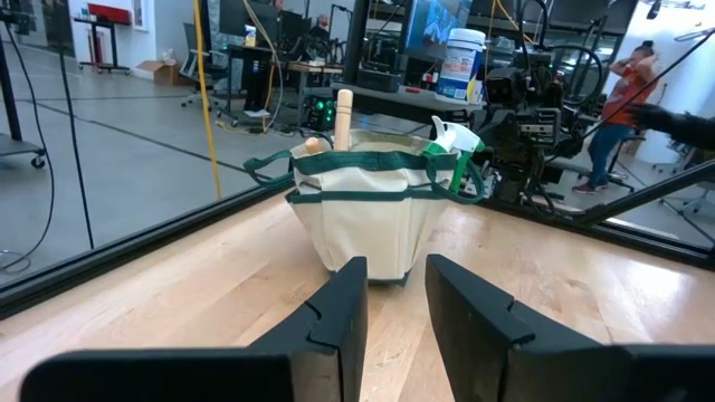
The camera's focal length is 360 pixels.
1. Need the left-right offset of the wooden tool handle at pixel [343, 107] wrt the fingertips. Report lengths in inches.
1 inch to the left or so.
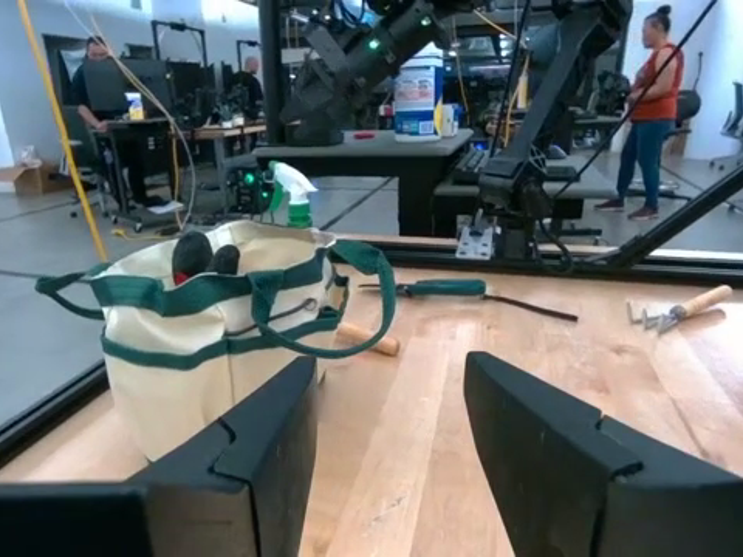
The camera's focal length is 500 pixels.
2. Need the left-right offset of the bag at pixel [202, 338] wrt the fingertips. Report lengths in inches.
4 inches to the left or so.
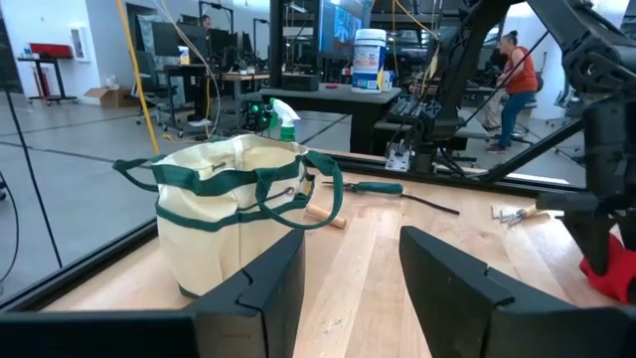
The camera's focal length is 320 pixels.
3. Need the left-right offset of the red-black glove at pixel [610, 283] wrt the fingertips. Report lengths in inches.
13 inches to the right or so.
